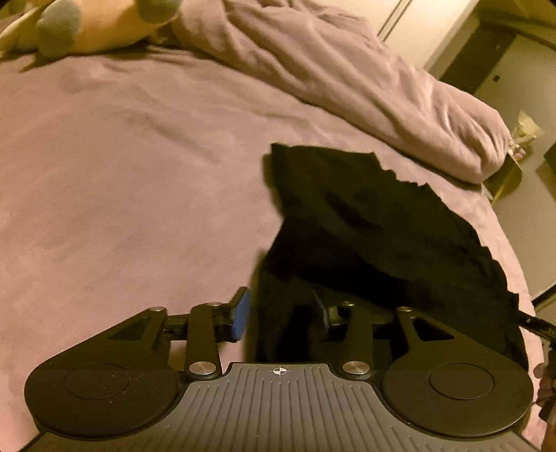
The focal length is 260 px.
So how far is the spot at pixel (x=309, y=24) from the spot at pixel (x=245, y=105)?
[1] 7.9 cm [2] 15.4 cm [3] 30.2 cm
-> [3] 30.2 cm
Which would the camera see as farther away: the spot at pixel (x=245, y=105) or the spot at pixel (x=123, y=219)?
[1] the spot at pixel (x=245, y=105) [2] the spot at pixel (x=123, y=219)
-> [1] the spot at pixel (x=245, y=105)
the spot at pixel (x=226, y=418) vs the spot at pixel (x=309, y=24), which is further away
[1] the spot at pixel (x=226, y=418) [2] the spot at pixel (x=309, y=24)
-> [2] the spot at pixel (x=309, y=24)
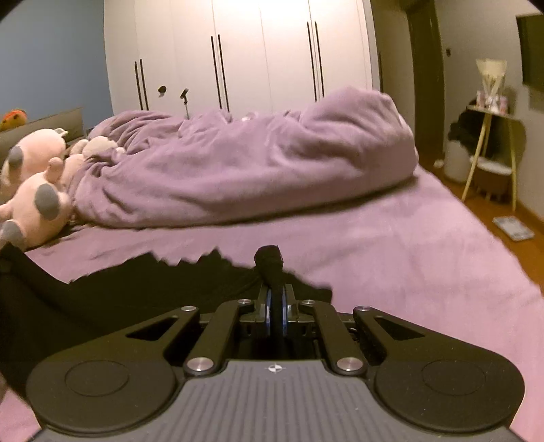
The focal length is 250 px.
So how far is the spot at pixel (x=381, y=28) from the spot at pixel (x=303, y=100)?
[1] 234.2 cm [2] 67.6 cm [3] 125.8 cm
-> [1] 234.2 cm
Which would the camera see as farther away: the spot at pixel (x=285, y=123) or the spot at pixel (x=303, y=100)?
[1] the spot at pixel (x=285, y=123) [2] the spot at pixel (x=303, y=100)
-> [2] the spot at pixel (x=303, y=100)
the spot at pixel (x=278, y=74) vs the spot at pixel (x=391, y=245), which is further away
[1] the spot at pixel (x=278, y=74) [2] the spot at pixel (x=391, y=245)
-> [1] the spot at pixel (x=278, y=74)
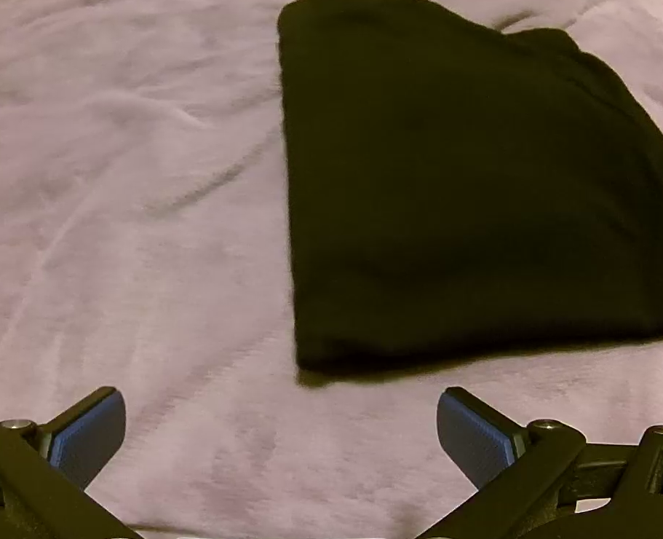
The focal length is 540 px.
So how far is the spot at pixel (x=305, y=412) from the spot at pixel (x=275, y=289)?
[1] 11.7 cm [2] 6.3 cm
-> [2] 6.3 cm
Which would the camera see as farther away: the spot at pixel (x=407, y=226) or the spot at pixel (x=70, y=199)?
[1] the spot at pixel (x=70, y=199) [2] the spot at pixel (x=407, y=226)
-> [1] the spot at pixel (x=70, y=199)
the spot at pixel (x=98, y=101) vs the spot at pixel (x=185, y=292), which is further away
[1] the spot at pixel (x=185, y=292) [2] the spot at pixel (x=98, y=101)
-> [2] the spot at pixel (x=98, y=101)
